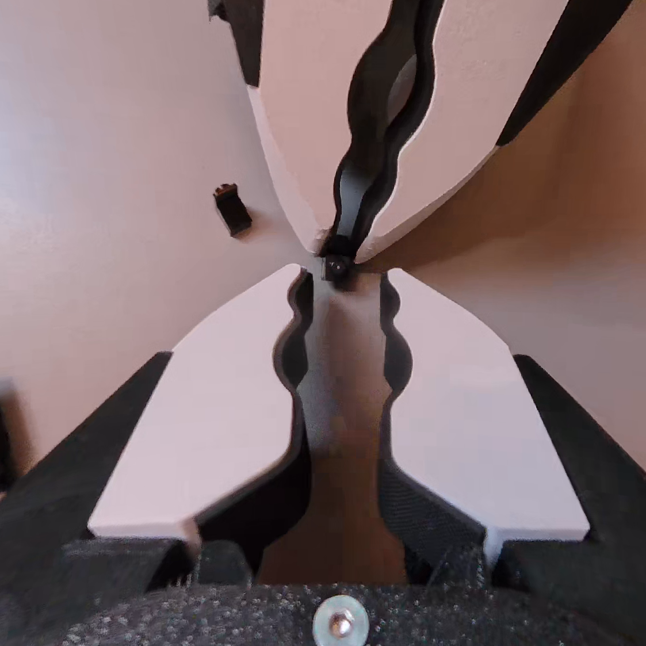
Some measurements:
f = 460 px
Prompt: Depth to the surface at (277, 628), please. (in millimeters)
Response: About 50 mm.

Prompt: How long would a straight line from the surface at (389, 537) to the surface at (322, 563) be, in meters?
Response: Straight line: 0.023 m.

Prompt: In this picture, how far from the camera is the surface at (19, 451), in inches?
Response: 5.4 in.

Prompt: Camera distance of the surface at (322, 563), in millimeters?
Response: Maybe 148 mm.

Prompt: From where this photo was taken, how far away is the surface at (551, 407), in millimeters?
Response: Its depth is about 81 mm.

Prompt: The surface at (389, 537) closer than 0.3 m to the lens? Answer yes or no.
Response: yes

